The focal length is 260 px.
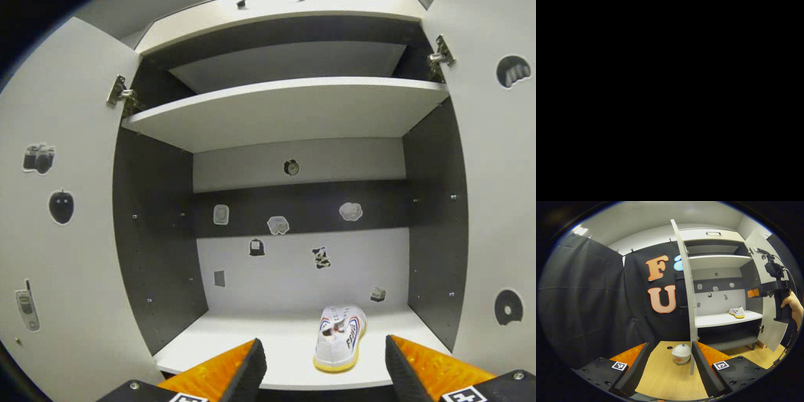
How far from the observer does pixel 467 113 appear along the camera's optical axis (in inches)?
7.57

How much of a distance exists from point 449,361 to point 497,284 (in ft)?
0.506

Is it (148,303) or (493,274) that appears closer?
(493,274)

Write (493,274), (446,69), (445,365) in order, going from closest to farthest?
(445,365) < (493,274) < (446,69)

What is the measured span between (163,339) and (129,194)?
1.055 ft

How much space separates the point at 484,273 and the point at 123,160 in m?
0.556

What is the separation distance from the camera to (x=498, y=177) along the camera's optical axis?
156 mm

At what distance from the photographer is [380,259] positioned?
0.505 metres

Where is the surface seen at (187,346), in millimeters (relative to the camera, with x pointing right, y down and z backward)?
(-180, 313, -385)

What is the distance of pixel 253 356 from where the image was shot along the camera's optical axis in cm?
11.9

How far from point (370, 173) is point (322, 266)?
272mm

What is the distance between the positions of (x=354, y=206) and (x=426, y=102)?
308mm

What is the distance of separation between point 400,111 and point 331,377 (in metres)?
0.504

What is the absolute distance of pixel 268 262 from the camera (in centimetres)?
56.1

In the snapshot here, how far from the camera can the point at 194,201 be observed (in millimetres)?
606

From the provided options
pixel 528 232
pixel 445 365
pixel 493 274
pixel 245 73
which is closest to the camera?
pixel 445 365

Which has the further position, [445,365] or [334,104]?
[334,104]

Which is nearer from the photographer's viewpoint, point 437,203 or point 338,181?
point 437,203

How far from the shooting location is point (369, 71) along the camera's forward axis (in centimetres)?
47.1

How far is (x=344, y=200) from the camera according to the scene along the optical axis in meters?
0.533

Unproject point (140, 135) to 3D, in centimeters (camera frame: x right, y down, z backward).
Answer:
(-25.4, -14.8, -41.2)

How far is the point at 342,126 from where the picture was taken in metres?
0.454

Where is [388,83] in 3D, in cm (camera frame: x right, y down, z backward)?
(15.0, -18.9, -26.7)
